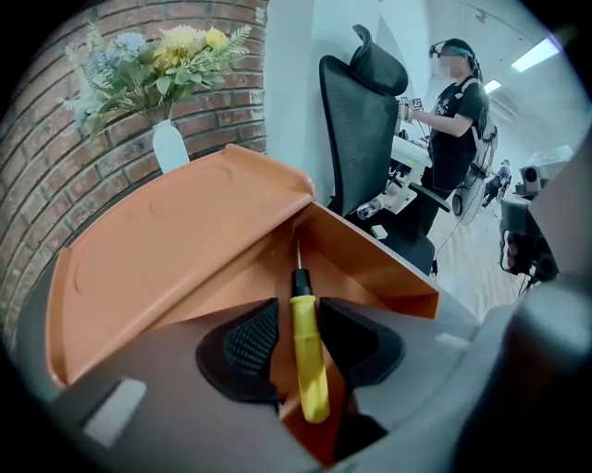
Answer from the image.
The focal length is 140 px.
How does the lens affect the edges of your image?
Fisheye distortion with dark, rounded corners.
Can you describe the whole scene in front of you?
A yellow-handled screwdriver is between my black gripper fingers, over an orange tray-like container on a dark surface. A white vase of flowers stands by a brick-patterned wall on the left. Behind the container are a black mesh office chair and a person standing in a bright room with ceiling lights.
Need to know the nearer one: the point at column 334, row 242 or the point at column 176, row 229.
The point at column 176, row 229
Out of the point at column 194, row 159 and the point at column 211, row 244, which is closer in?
The point at column 211, row 244
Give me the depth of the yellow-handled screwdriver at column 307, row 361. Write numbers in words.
Eight centimetres
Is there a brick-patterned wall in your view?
Yes, there is a brick-patterned wall on the left.
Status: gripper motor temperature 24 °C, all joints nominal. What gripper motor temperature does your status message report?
24 °C
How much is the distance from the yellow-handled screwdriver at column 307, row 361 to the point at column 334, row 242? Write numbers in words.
Ten centimetres
